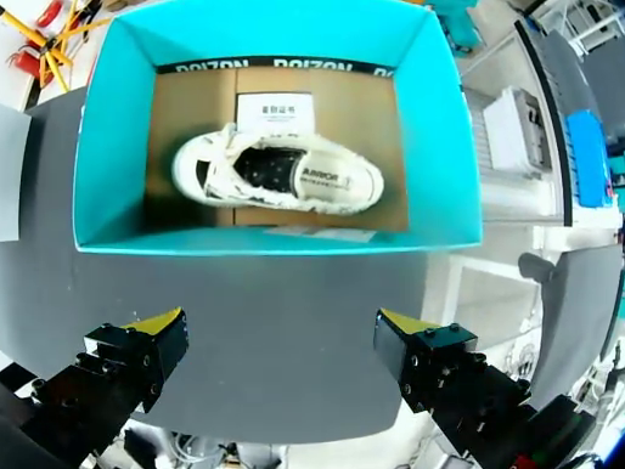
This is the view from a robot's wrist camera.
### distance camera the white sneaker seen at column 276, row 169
268 mm.

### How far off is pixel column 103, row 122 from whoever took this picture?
196 mm.

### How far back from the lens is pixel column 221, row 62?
300 mm.

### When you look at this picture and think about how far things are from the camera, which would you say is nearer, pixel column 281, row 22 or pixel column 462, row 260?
Pixel column 281, row 22.

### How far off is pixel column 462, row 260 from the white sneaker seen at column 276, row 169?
518 mm.

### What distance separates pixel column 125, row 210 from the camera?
262 mm.

